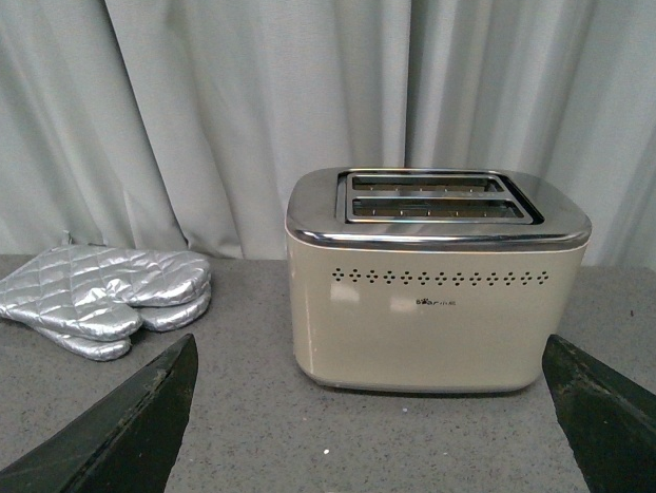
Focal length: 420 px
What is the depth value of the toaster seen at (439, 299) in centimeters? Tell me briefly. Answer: 33.7 centimetres, roughly.
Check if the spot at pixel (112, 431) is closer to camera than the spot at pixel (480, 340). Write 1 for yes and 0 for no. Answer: 1
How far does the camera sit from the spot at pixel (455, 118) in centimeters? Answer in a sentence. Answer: It's about 53.9 centimetres away.
